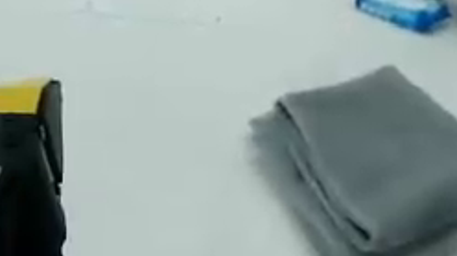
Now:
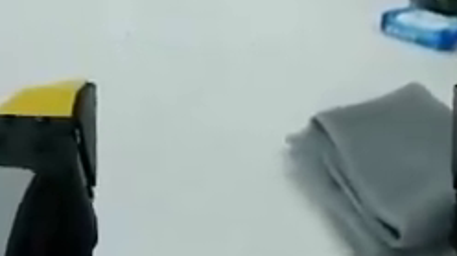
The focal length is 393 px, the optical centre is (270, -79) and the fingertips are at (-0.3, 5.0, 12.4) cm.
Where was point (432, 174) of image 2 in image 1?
[406, 168]
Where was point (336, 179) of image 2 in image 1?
[301, 171]
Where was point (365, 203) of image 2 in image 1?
[333, 199]
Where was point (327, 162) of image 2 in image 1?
[292, 152]
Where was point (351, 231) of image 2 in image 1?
[315, 230]
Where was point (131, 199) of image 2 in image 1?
[96, 179]
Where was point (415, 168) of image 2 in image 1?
[387, 161]
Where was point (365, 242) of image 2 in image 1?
[331, 243]
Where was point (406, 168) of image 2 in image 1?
[376, 161]
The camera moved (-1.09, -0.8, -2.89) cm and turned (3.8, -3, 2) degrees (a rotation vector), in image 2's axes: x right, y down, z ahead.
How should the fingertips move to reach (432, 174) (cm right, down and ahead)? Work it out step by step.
In image 1: (406, 168)
Lens distortion: too large to triangulate
Depth by eye ≈ 25.3 cm
Right of the camera ≈ 13.3 cm
Down from the camera ≈ 20.8 cm
Offset = (right, down, depth) − fingertips = (13.3, 20.8, 25.3) − (-0.3, 5.0, 12.4) = (13.6, 15.8, 12.9) cm
Would the fingertips close on that exact spot? no
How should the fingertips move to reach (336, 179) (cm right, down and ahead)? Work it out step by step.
In image 1: (301, 171)
Lens distortion: too large to triangulate
Depth by eye ≈ 27.1 cm
Right of the camera ≈ 5.5 cm
Down from the camera ≈ 21.4 cm
Offset = (right, down, depth) − fingertips = (5.5, 21.4, 27.1) − (-0.3, 5.0, 12.4) = (5.8, 16.4, 14.7) cm
Would the fingertips close on that exact spot? no
